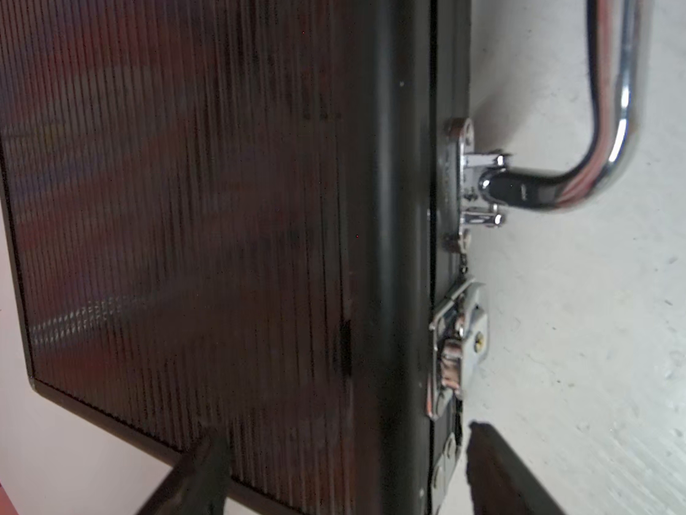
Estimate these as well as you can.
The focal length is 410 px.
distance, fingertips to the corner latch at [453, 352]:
3.5 centimetres
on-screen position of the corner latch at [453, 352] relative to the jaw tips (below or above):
above
